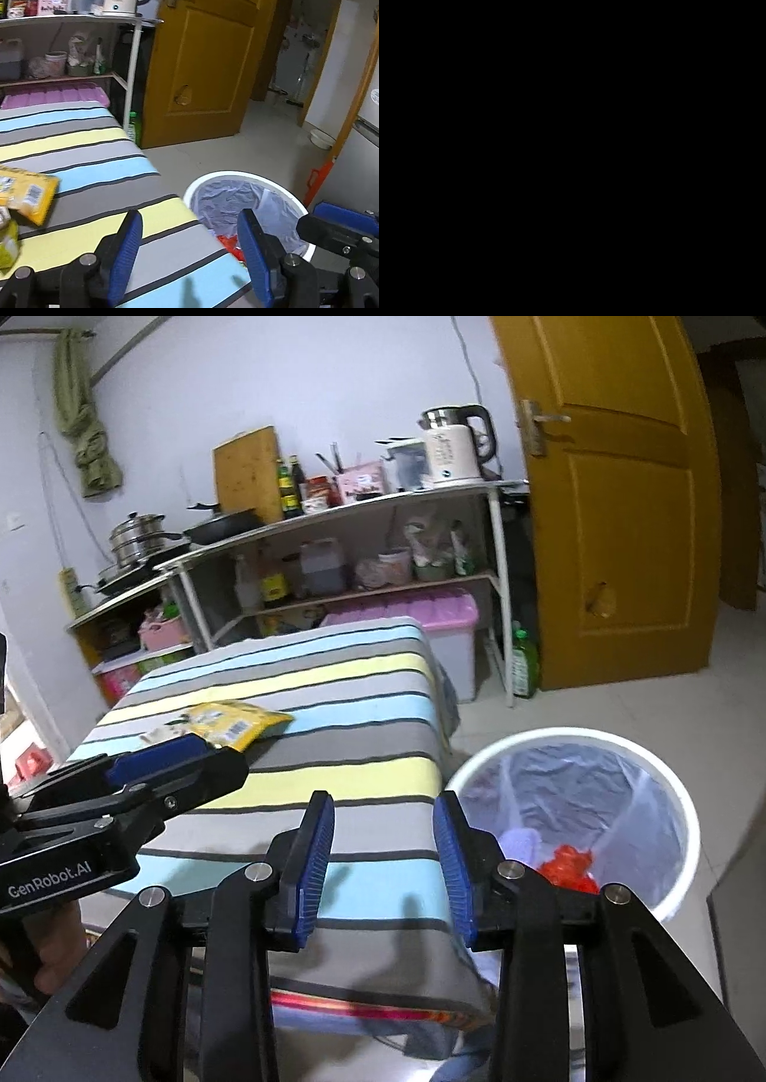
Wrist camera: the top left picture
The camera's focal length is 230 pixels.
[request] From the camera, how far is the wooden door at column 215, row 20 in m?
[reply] 1.114
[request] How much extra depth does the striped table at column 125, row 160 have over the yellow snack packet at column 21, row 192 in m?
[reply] 0.156
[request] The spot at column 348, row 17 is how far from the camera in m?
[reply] 1.596
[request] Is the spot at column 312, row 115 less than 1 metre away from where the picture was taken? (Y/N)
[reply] N.
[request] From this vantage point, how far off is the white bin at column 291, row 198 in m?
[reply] 0.425
